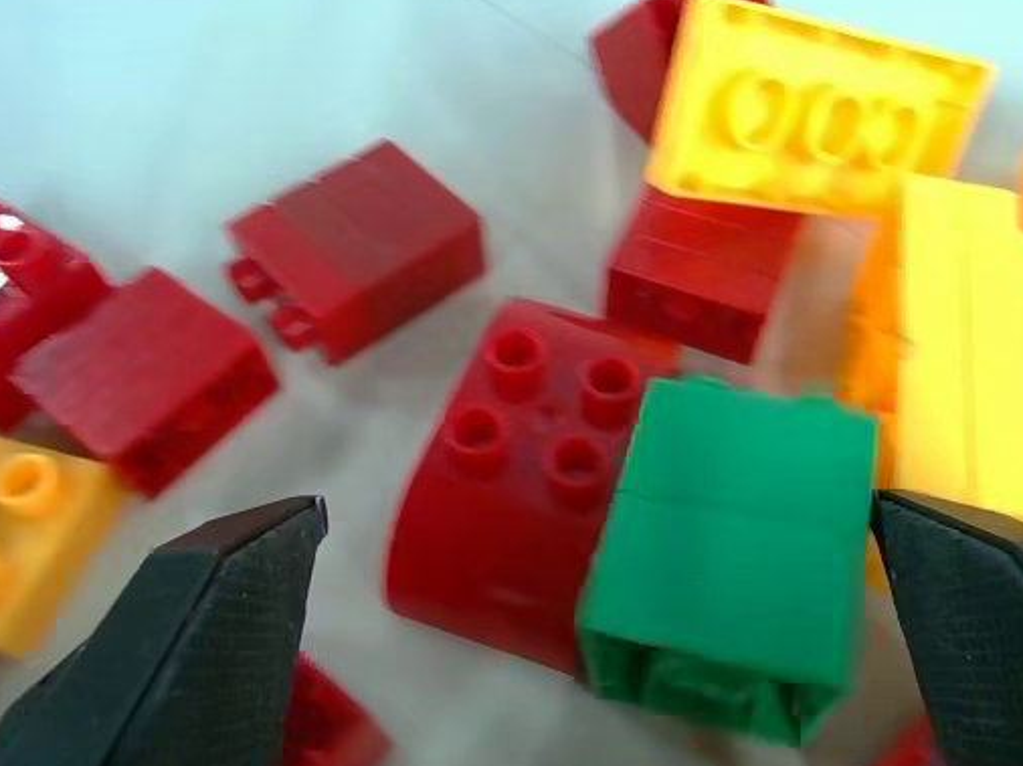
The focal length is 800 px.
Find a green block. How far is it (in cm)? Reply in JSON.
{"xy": [734, 560], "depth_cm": 9.4}
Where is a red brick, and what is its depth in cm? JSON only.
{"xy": [516, 477], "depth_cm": 11.1}
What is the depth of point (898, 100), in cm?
13.0
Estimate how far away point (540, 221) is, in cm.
16.2
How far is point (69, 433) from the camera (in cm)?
12.8
